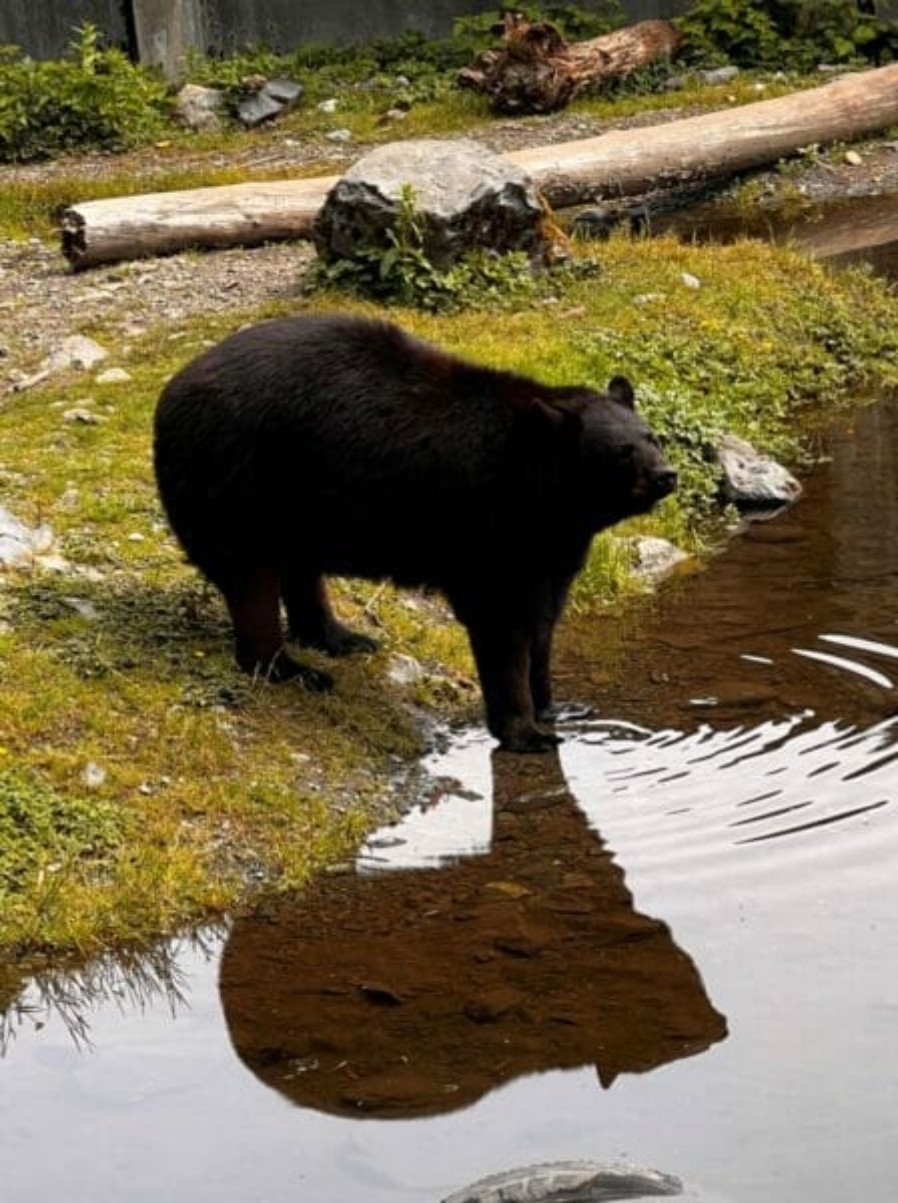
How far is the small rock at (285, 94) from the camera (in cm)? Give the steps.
Opposite edges: (266, 82), (299, 98)
Real size ≈ 36.9 cm
Size in the image = √((299 − 266)² + (98 − 82)²) = 37 px
Focal length ≈ 2150 px
Depth = focal length × real size / size in the image = 2150 × 36.9 / 37 = 2144.2 cm
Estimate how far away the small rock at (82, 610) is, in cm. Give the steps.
Opposite edges: (65, 596), (98, 618)
Real size ≈ 15.2 cm
Size in the image = √((98 − 65)² + (618 − 596)²) = 40 px
Depth = focal length × real size / size in the image = 2150 × 15.2 / 40 = 817.0 cm
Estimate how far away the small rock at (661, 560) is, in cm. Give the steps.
Opposite edges: (629, 556), (689, 556)
Real size ≈ 27.7 cm
Size in the image = 689 − 629 = 60 px
Depth = focal length × real size / size in the image = 2150 × 27.7 / 60 = 992.6 cm
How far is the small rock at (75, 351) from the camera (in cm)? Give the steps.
Opposite edges: (45, 359), (107, 354)
Real size ≈ 34.4 cm
Size in the image = √((107 − 45)² + (359 − 354)²) = 62 px
Depth = focal length × real size / size in the image = 2150 × 34.4 / 62 = 1192.9 cm
